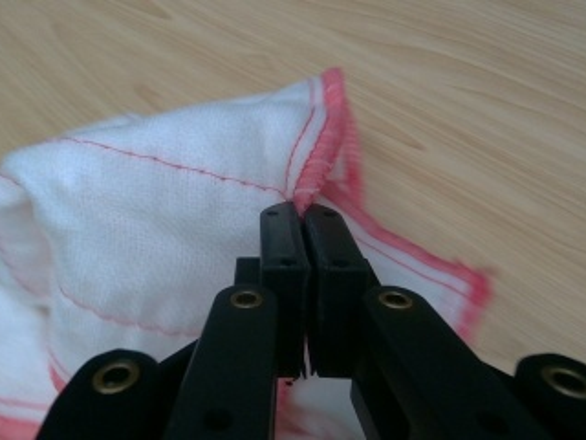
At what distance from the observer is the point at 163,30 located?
0.241 meters

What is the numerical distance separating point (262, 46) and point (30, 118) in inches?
5.35

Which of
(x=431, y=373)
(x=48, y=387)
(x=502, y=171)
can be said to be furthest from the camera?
(x=502, y=171)

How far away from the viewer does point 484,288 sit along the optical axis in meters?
0.158

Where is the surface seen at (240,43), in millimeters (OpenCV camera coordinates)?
(-31, -105, 234)

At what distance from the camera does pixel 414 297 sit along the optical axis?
7.6 centimetres

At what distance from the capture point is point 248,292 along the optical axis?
0.075m

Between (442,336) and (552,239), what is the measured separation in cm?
13.2

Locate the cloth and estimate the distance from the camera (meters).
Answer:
(147, 228), 0.146 meters

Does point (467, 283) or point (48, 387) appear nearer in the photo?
point (48, 387)

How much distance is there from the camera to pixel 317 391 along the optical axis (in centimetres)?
12.1

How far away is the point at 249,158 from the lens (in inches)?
6.42

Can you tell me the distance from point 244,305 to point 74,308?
8.9 cm

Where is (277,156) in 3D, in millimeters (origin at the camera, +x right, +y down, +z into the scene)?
(-7, -26, 165)

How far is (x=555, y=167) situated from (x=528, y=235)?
4.1cm

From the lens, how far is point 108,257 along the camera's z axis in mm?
138

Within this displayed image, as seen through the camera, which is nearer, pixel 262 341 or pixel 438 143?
pixel 262 341

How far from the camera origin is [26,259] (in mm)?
144
